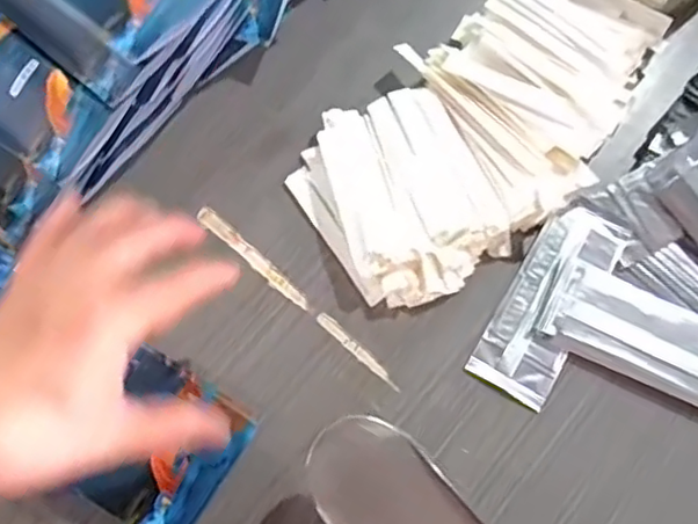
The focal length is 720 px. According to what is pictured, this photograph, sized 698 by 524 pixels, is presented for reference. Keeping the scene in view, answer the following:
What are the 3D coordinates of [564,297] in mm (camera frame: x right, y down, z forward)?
(123, 20, 409)

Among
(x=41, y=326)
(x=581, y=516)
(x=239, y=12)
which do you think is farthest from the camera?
(x=239, y=12)

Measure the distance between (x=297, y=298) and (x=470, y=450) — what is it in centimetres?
12.8

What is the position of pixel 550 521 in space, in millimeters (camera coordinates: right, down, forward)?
(108, 139, 384)

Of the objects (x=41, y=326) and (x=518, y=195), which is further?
(x=518, y=195)

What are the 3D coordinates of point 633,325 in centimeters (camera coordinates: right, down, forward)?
(16.2, 3.6, 40.7)

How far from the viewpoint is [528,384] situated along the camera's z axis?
402 mm

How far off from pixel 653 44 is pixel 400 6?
16.2 cm

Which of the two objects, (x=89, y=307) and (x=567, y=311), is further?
(x=567, y=311)

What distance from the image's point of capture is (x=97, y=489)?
0.351m

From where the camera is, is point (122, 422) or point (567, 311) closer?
point (122, 422)

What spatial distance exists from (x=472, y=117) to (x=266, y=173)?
12.7cm

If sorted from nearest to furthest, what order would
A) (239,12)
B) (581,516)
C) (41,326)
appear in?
(41,326), (581,516), (239,12)

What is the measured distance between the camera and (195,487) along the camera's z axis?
35.9 cm

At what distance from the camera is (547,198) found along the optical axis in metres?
0.408

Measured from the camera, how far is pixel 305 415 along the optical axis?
15.49 inches

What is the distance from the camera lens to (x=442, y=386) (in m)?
0.400

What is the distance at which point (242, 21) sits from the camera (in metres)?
0.433

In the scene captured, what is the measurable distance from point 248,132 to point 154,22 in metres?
0.086

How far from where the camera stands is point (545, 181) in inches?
16.08

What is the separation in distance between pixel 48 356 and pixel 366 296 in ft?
0.616

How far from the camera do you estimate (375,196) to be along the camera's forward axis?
40.9cm

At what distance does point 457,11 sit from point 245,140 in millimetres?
165
